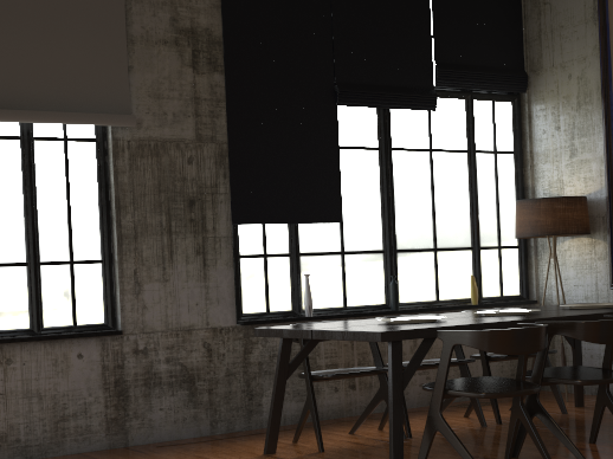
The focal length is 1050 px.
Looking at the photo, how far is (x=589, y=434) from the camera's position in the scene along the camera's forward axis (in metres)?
8.47

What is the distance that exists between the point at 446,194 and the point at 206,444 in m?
3.95

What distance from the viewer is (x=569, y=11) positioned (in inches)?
444

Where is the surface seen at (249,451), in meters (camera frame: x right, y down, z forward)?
(-0.46, 1.79, 8.34)

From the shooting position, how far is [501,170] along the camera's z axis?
1159cm

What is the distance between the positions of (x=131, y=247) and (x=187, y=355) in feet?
3.55

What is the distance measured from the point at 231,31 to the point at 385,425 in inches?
152

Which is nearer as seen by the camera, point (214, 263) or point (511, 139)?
point (214, 263)

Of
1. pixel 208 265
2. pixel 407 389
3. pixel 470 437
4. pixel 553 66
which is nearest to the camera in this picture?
pixel 470 437

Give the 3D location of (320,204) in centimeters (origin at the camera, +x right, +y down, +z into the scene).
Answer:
(13, -24, 1012)

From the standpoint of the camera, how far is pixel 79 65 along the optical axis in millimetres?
8781

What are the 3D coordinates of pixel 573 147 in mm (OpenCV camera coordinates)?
(2804, -857, 11241)

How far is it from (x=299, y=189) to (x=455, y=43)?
8.38 ft

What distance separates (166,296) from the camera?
29.9 ft

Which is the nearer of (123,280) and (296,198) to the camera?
(123,280)

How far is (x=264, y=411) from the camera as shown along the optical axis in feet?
31.5

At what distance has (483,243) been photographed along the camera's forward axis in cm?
1138

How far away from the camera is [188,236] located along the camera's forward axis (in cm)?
929

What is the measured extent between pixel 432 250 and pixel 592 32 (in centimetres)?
275

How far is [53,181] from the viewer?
8.73m

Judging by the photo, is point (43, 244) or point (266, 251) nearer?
point (43, 244)

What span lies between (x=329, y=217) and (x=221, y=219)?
1206 millimetres

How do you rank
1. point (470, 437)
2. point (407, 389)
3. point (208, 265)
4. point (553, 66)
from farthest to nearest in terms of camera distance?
point (553, 66) > point (407, 389) > point (208, 265) > point (470, 437)
